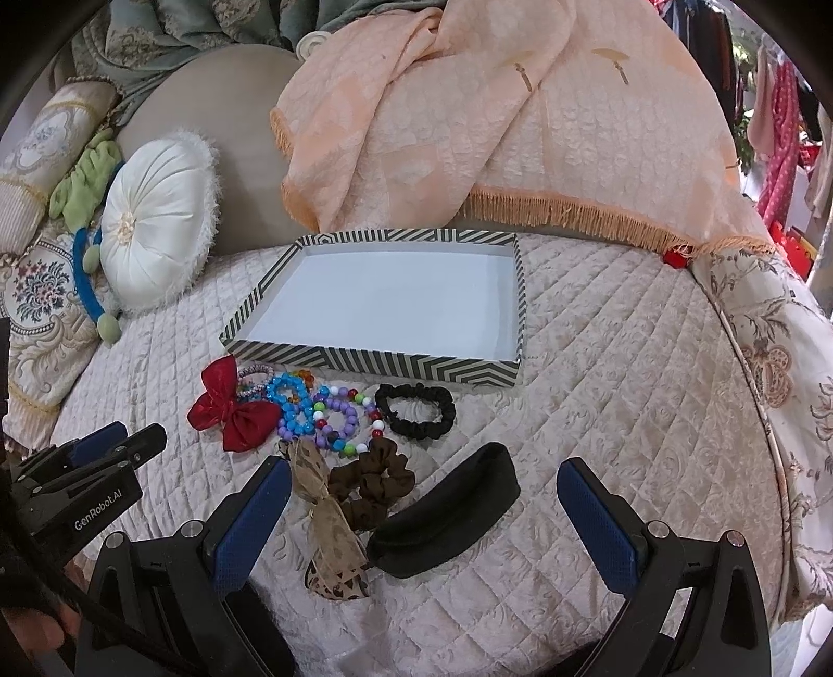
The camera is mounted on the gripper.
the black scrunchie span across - 0.061 meters
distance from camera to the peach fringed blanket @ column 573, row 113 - 0.301 meters
